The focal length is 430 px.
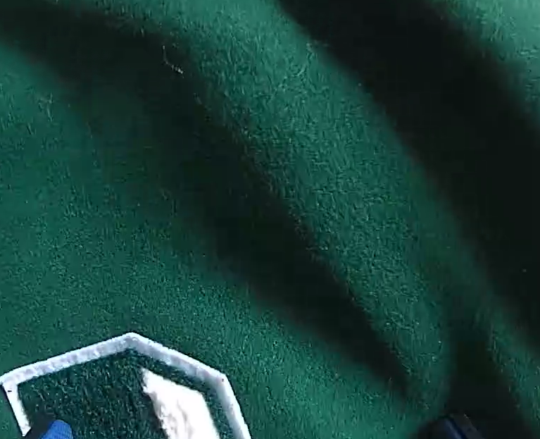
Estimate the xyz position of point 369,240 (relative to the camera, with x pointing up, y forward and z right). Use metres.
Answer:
(-0.005, 0.105, 0.025)

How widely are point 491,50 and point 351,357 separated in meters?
0.086

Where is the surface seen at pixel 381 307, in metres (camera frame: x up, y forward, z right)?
(-0.021, 0.104, 0.028)

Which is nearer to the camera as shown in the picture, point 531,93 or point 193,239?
point 531,93

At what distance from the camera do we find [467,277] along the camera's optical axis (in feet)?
0.332

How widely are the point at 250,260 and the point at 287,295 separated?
1.3 cm

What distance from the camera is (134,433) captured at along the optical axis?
0.102 meters

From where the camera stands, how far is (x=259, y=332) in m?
0.108

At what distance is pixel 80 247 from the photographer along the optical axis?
117 millimetres

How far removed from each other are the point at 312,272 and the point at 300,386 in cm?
2.9

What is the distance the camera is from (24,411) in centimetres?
10.2

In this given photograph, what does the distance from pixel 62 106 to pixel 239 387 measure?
102 millimetres

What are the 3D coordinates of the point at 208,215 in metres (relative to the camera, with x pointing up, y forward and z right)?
(0.001, 0.114, -0.016)

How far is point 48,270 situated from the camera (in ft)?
0.381

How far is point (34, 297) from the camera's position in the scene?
114 millimetres

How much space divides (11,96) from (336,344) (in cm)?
13.2

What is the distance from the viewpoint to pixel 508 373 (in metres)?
0.095

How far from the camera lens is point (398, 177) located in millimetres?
106

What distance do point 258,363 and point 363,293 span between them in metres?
0.032
